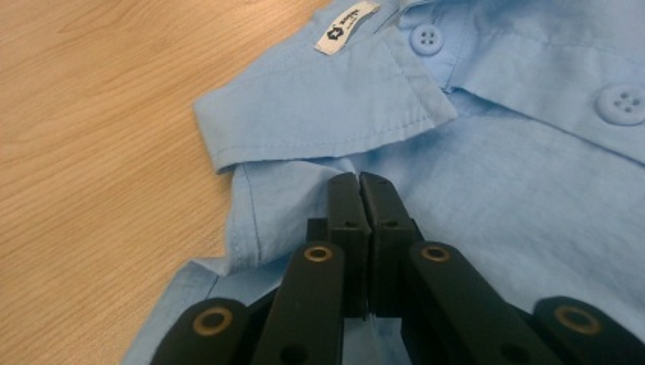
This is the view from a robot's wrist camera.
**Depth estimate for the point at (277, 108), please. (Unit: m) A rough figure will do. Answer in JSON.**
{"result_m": 0.12}

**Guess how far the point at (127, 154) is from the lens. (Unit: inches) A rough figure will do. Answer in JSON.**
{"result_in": 5}

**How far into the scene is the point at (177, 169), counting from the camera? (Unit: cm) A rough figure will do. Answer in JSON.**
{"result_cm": 13}

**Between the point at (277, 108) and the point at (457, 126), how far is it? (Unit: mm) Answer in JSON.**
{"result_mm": 65}

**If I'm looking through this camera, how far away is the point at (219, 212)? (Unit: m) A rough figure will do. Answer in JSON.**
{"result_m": 0.12}

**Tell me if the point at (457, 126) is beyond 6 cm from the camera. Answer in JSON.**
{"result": true}

